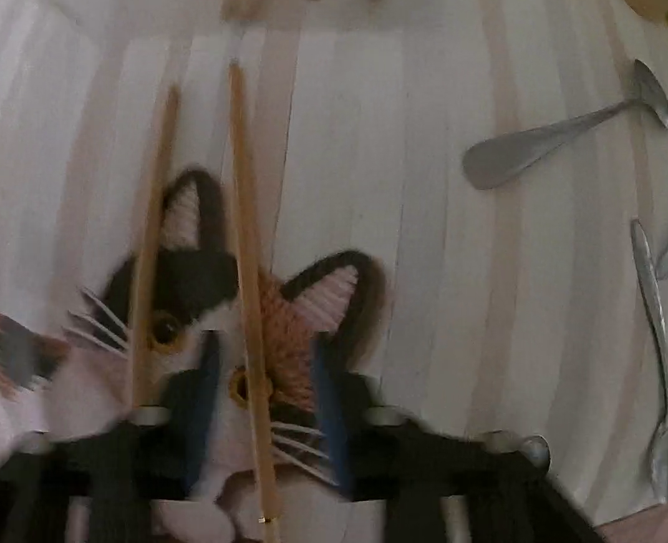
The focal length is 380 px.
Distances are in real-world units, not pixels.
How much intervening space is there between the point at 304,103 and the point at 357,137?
0.024 m

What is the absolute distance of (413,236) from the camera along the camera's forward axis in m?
0.131

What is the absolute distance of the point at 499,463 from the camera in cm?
7.3

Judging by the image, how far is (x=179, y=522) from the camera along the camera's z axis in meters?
0.127

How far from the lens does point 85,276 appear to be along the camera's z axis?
0.417ft

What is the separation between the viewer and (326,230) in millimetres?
130

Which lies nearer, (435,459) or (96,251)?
(435,459)

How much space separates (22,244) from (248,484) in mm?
139

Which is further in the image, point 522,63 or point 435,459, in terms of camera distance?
point 522,63

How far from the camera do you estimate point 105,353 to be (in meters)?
0.127

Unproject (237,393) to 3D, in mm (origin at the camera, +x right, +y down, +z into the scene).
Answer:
(-33, 44, 128)

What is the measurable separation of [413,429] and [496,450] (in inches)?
0.84

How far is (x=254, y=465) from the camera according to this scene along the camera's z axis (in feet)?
0.418

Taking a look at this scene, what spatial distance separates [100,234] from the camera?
0.128m

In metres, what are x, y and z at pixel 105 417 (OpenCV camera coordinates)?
(-0.088, 0.061, 0.126)

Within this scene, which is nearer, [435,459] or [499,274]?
[435,459]

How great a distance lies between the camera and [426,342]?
13.0 centimetres

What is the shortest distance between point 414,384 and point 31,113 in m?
0.203

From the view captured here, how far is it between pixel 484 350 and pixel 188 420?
4.03 inches

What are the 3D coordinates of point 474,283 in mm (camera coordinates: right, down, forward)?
(50, 5, 131)

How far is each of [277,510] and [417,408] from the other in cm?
6.6
